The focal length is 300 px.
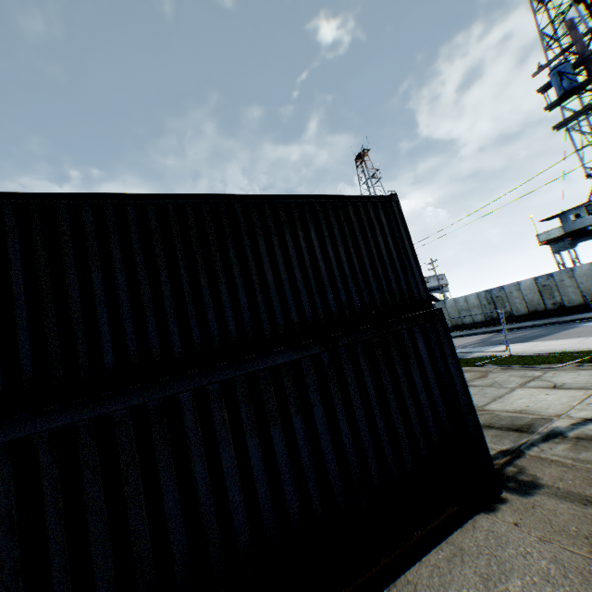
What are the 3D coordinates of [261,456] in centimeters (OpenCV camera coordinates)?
(-39, 181, 333)

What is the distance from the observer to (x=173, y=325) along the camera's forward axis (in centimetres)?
462

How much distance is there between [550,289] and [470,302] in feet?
21.8

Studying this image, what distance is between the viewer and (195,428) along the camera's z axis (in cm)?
312

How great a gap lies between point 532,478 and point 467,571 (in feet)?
7.46

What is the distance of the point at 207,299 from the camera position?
16.2 ft

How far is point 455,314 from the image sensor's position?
3078cm

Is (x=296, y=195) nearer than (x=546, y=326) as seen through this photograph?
Yes

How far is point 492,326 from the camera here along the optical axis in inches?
1053

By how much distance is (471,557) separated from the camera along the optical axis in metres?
3.62

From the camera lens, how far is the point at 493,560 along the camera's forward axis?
11.5 feet

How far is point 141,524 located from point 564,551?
4633mm

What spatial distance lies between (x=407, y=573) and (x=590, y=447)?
4.23 m

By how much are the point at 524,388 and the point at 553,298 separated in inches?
772

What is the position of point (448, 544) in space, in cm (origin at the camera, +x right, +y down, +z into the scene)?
(201, 328, 391)

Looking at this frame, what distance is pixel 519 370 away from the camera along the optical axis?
11070 millimetres

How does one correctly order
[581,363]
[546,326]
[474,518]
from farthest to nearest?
[546,326] > [581,363] > [474,518]

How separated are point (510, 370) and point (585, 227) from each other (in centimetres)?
2104

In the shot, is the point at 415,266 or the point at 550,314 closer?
the point at 415,266

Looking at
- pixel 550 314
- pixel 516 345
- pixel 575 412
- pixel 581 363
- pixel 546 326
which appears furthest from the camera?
pixel 550 314

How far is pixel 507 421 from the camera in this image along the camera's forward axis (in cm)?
709

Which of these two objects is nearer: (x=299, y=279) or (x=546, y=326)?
(x=299, y=279)

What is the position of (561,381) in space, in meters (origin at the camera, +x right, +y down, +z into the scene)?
(7.90, 2.55, 8.83)
